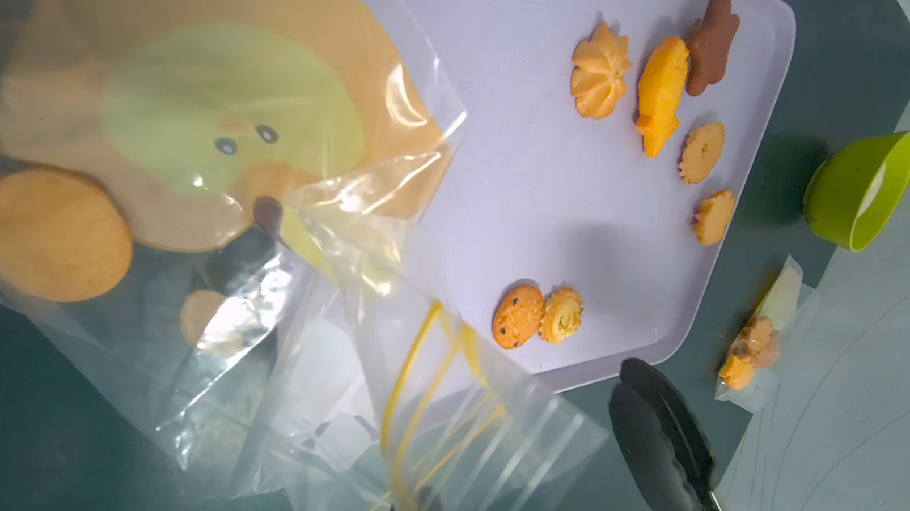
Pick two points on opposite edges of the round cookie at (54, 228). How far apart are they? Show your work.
Real size: about 4.5 cm
Edges: (37, 296), (69, 172)
Size in the image = sqrt((69 - 37)^2 + (296 - 172)^2) = 128 px
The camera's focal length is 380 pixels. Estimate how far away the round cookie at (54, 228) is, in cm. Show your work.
Depth = focal length * real size / size in the image = 380 * 4.5 / 128 = 13.4 cm
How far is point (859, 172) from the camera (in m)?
0.365
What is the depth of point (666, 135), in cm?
25.3
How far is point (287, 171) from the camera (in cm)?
15.4
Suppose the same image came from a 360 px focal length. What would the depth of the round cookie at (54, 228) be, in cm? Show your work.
Depth = focal length * real size / size in the image = 360 * 4.5 / 128 = 12.7 cm
